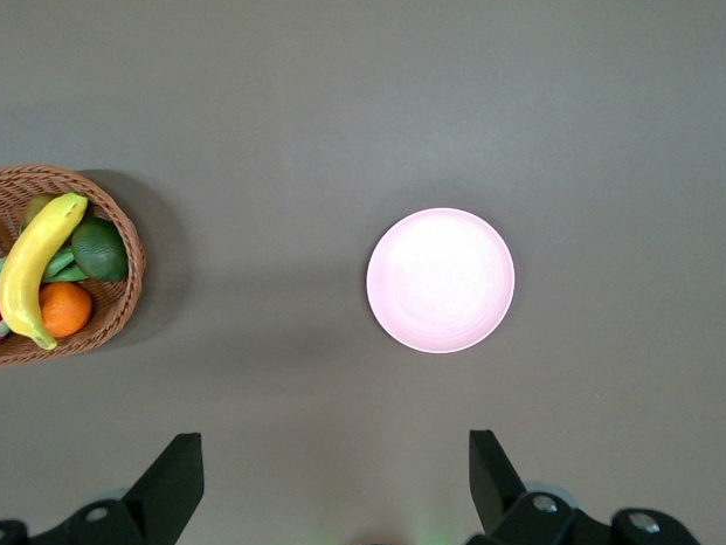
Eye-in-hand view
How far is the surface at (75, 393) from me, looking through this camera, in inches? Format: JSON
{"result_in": 26.4}
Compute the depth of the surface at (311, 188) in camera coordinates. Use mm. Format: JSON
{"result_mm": 616}
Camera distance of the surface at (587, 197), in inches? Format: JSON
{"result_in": 24.0}
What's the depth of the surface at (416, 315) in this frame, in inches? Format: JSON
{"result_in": 24.8}
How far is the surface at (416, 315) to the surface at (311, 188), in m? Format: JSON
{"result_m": 0.226}
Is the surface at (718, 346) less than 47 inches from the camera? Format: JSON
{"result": true}
